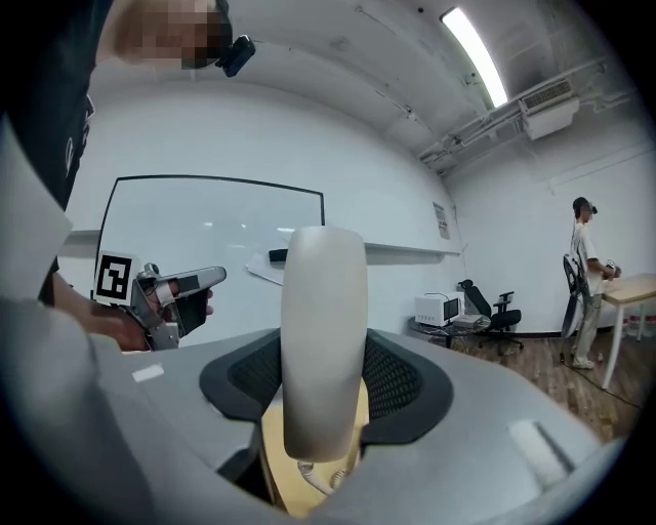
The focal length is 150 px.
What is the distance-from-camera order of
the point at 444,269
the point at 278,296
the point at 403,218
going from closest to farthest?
1. the point at 278,296
2. the point at 403,218
3. the point at 444,269

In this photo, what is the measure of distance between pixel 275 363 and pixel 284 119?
5.474ft

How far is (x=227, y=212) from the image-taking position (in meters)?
0.650

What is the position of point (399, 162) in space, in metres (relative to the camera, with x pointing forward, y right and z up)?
(1.806, 0.956, 1.301)

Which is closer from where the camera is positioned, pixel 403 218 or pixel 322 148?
pixel 322 148

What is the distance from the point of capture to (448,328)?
3.353 feet

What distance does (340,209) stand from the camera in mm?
1159

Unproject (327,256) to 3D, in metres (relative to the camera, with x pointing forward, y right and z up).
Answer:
(0.083, -0.001, 0.001)

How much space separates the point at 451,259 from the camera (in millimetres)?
2204

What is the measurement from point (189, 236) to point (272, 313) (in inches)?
20.30

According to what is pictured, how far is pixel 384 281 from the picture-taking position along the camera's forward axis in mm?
1456

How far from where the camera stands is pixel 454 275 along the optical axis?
85.98 inches

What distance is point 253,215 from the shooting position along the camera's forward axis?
0.707m

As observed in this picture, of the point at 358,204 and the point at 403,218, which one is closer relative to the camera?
the point at 358,204

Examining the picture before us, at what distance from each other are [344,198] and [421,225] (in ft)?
3.680

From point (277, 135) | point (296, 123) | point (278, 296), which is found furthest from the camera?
point (296, 123)

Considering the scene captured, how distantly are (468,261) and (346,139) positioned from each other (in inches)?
107.55

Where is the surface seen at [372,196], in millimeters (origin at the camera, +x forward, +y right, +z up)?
(1374, 413, 584)

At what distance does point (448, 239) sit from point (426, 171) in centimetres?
121.3

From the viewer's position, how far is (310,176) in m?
1.081

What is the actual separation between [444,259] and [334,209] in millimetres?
2058

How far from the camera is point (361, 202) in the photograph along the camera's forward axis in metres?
1.283

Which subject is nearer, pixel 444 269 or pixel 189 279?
pixel 189 279
